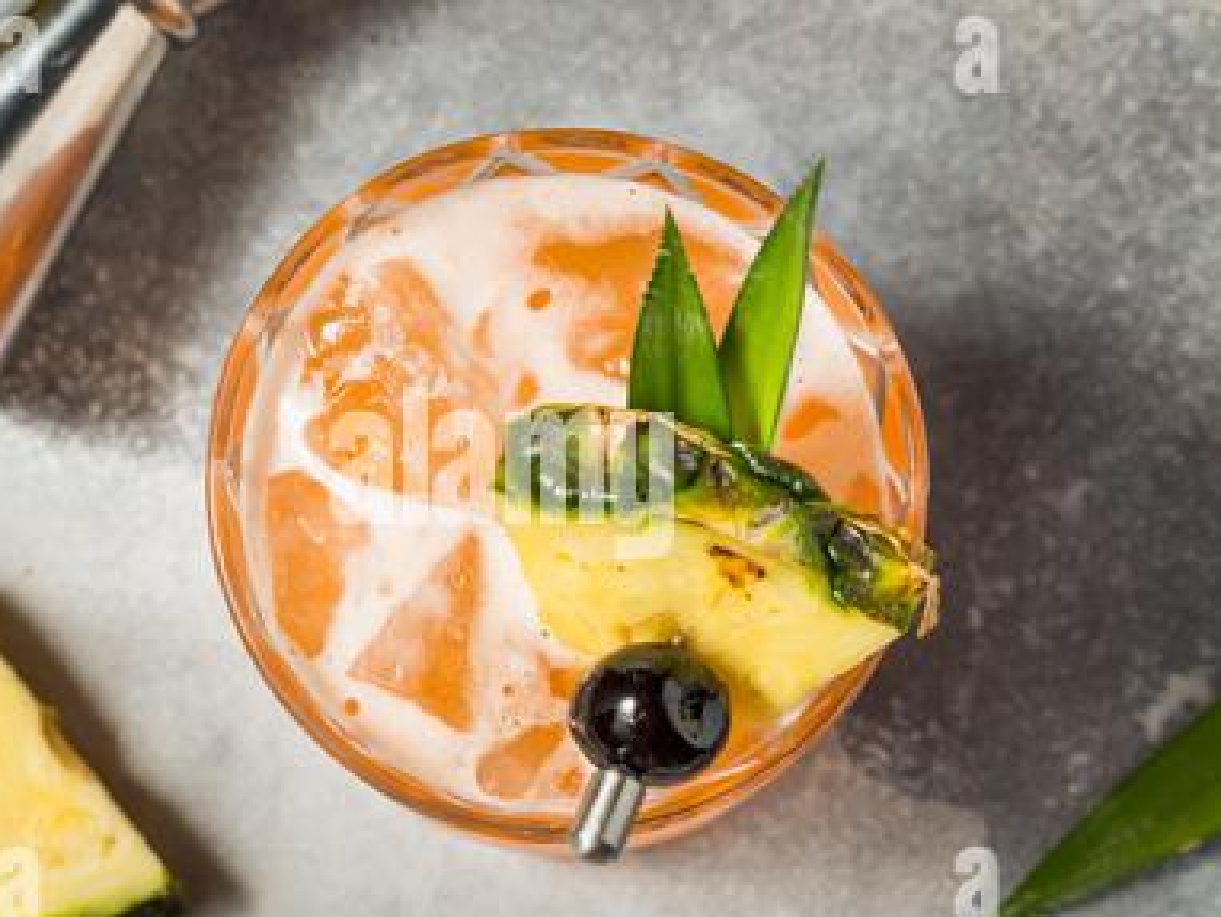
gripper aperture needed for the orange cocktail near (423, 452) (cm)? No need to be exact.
It measures about 9 centimetres.

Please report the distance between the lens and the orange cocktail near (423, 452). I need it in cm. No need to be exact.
It's roughly 39 centimetres from the lens.

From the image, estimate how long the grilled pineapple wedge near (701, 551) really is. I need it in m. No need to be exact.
It's 0.05 metres long.

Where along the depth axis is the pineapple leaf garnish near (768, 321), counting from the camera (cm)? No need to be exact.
The depth is 37 centimetres.

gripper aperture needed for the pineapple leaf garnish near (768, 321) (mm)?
It measures about 8 millimetres.

